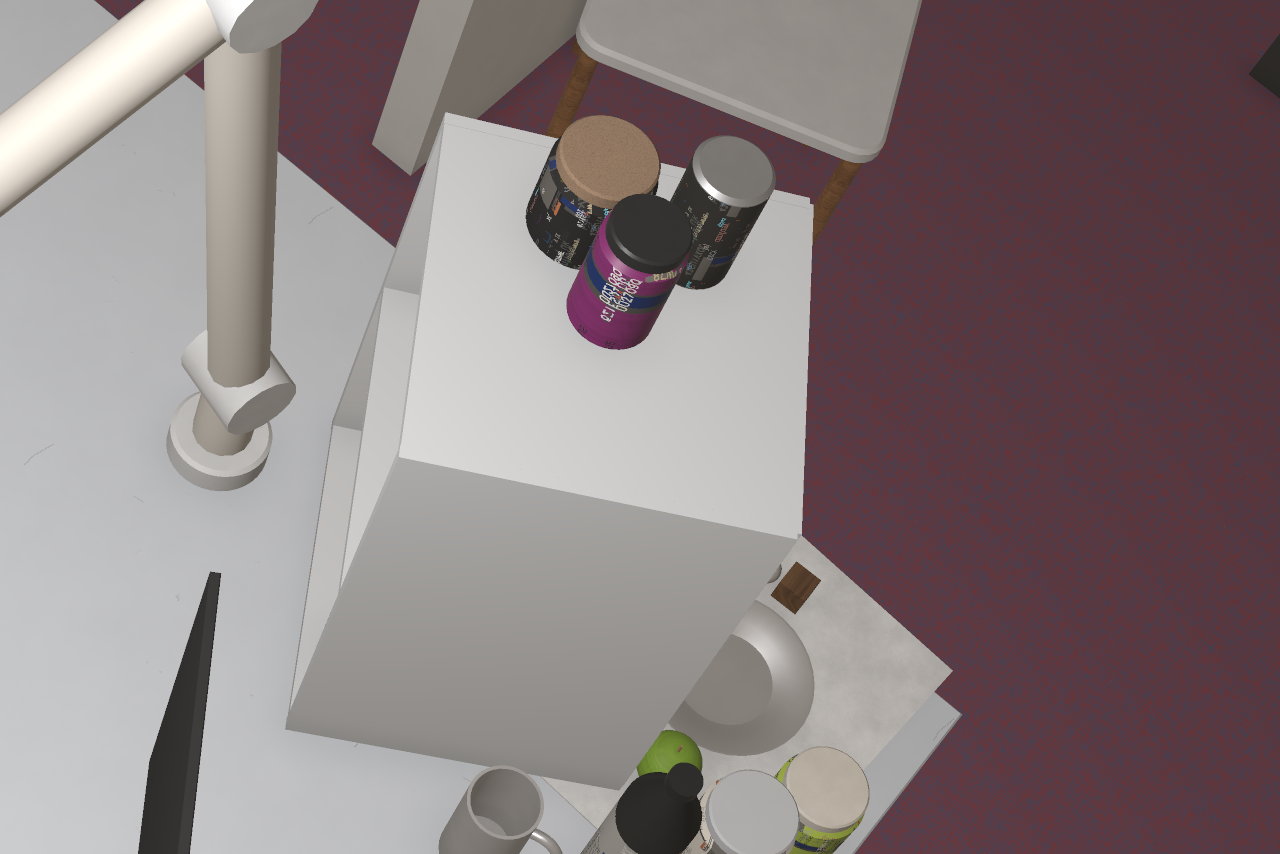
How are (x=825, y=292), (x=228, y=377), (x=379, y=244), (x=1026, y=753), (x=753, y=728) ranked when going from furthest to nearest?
(x=825, y=292), (x=1026, y=753), (x=379, y=244), (x=753, y=728), (x=228, y=377)

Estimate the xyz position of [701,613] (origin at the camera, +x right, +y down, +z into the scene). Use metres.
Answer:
(0.049, 0.148, 2.060)

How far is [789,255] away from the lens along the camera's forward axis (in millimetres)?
2090

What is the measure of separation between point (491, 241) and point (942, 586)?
1.818m

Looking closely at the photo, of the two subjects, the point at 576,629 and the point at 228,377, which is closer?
the point at 576,629

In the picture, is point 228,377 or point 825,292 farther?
point 825,292

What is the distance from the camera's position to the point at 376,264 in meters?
2.570

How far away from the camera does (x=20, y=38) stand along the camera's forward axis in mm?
2587

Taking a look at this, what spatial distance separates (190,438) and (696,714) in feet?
1.736

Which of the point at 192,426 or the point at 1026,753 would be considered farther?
the point at 1026,753

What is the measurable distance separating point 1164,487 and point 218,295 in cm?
212.7

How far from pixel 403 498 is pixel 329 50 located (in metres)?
2.059

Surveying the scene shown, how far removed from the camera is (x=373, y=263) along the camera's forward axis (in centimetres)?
257.0

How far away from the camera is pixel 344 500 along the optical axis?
241.0cm

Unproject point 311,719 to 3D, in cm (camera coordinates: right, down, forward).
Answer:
(-28.6, 25.5, 226.8)

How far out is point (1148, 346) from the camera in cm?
404.7

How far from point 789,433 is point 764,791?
0.403m

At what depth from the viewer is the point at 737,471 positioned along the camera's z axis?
1969 millimetres

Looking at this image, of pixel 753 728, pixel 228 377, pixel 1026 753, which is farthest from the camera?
pixel 1026 753

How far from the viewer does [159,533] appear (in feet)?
7.720

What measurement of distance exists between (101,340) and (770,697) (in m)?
0.711

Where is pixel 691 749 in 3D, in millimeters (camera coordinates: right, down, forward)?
(46, 289, 2333)

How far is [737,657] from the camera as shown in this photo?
2.452 metres
